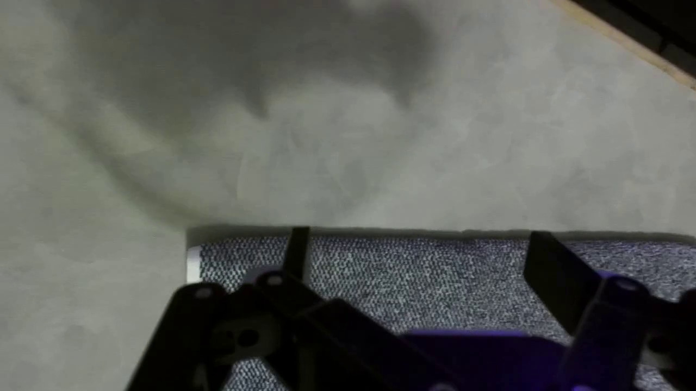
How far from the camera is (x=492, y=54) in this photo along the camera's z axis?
286mm

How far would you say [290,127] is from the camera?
0.266 meters

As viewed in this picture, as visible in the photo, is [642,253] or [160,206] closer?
[160,206]

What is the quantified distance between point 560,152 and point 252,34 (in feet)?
0.796

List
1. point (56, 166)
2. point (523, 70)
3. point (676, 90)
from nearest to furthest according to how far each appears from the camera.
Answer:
point (56, 166)
point (523, 70)
point (676, 90)

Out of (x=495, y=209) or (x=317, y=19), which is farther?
(x=495, y=209)

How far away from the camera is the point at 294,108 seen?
0.867 ft

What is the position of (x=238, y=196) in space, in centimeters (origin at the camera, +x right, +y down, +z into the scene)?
(-7.6, -0.1, 26.6)

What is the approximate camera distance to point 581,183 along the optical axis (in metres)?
0.318

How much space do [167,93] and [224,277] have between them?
0.405 feet

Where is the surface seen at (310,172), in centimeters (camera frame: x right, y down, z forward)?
(-2.8, -1.7, 27.3)

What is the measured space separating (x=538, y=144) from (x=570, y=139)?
29 millimetres

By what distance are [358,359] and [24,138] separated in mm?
260

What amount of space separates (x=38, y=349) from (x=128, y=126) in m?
0.156

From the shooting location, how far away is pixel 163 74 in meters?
0.246

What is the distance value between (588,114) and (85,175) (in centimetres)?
35.8

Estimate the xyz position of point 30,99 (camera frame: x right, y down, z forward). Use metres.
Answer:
(-0.189, -0.057, 0.234)

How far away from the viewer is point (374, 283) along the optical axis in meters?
0.291

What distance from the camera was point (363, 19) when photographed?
26.4 centimetres

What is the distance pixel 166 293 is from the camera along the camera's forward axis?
26.8cm

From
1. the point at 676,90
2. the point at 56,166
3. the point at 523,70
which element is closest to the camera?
the point at 56,166

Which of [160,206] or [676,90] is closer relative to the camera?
[160,206]

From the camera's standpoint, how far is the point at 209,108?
25.4 cm
